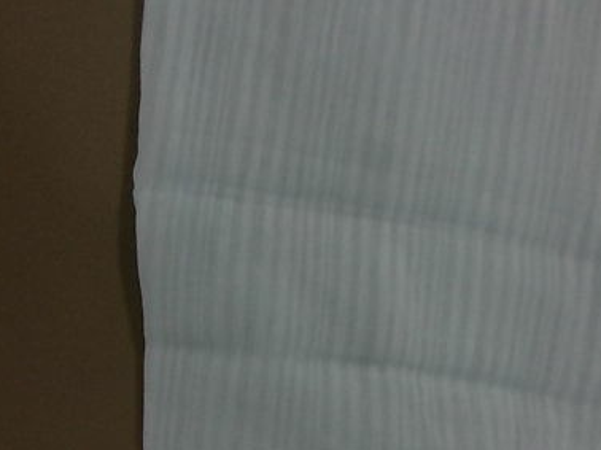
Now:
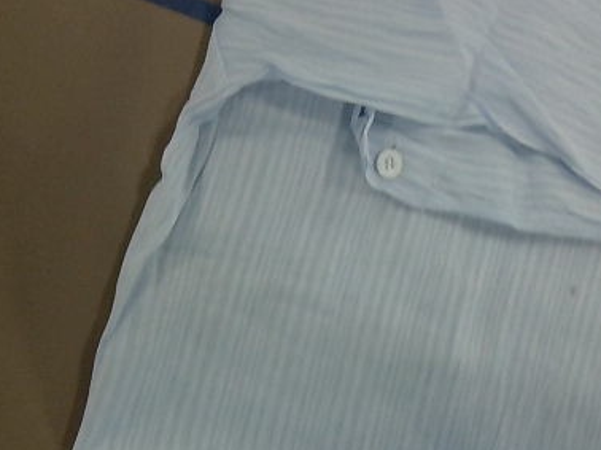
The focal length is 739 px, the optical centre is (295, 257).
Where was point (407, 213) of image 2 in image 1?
out of view
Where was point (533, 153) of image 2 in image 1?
out of view
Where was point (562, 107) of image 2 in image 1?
out of view
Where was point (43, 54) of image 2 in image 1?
out of view
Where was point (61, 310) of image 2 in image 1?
out of view
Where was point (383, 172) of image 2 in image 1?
out of view
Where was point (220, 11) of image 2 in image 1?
out of view
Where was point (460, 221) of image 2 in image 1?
out of view
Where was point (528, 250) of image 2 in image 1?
out of view
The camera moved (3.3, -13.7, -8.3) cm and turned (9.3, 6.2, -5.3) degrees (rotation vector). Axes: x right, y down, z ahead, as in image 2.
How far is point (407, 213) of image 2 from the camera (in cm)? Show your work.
Same point in image 1: out of view, so can't triangulate
Estimated depth ~ 33.0 cm
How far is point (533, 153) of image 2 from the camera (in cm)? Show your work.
Same point in image 1: out of view, so can't triangulate
Estimated depth ~ 34.2 cm
